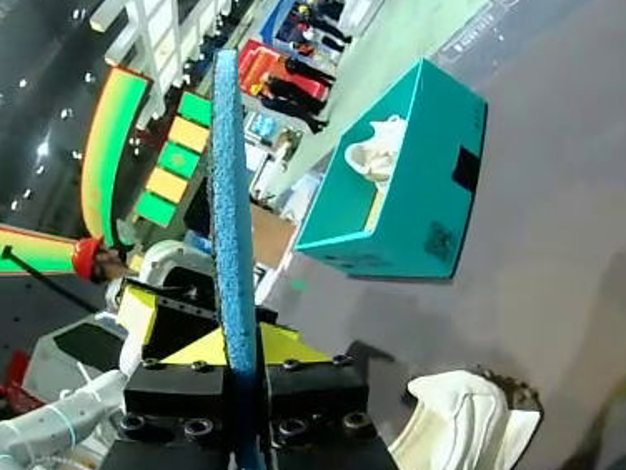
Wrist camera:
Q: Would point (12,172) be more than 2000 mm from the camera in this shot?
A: yes
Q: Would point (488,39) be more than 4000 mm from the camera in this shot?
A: no
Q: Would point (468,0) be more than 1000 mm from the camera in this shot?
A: yes
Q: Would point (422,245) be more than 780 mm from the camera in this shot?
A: no
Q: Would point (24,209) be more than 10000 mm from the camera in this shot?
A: no
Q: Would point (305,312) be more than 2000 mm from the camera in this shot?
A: no
